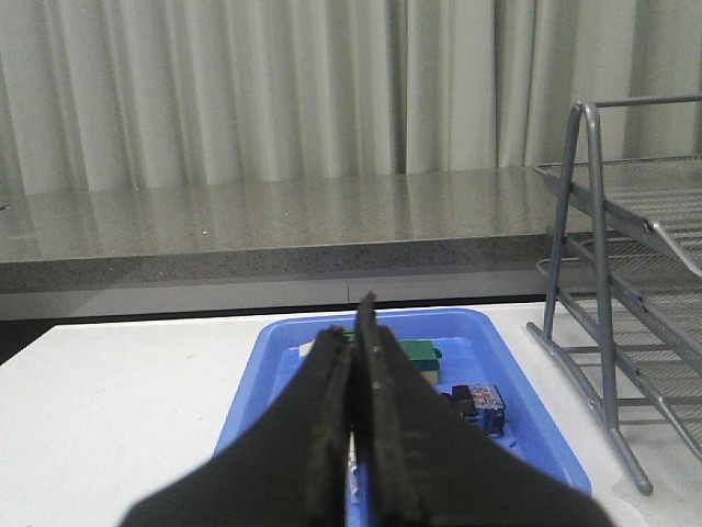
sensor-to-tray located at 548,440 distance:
15.7 inches
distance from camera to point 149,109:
52.1 inches
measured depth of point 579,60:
52.4 inches
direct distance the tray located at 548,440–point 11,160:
56.7 inches
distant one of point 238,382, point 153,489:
point 238,382
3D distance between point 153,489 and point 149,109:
42.8 inches
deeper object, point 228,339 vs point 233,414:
point 228,339
